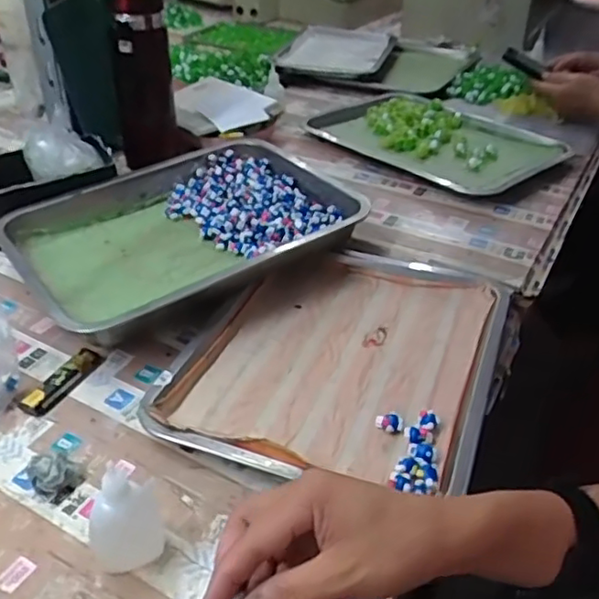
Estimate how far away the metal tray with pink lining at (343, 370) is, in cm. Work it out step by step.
Edges: (148, 389), (491, 387)
Physical span ≈ 31.4 cm
Span in pixels = sqrt((491 - 148)^2 + (389 - 387)^2) = 343 px
Focal length ≈ 630 px
Depth = focal length * physical span / span in pixels = 630 * 31.4 / 343 = 57.7 cm
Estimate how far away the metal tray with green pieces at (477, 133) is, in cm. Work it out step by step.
Edges: (307, 121), (572, 155)
Physical span ≈ 38.6 cm
Span in pixels = sqrt((572 - 307)^2 + (155 - 121)^2) = 267 px
Depth = focal length * physical span / span in pixels = 630 * 38.6 / 267 = 91.1 cm
